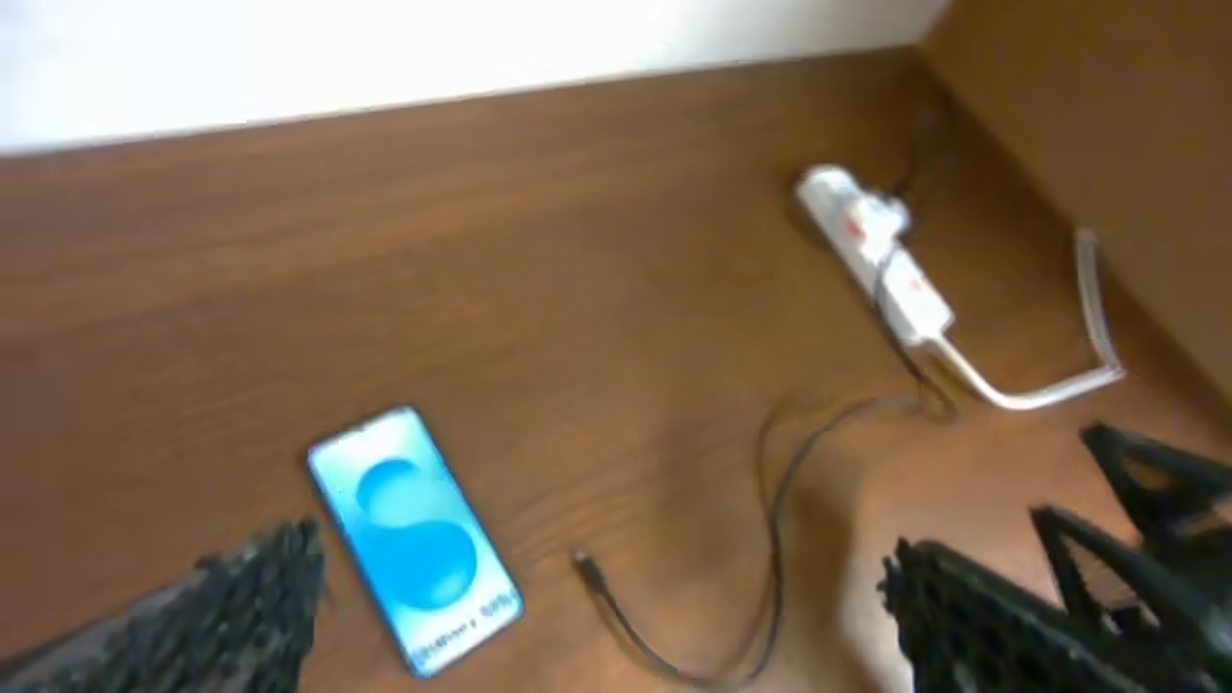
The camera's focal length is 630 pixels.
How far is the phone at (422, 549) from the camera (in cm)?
40.2
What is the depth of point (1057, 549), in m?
0.345
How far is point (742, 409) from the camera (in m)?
0.529
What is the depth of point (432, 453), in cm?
42.4
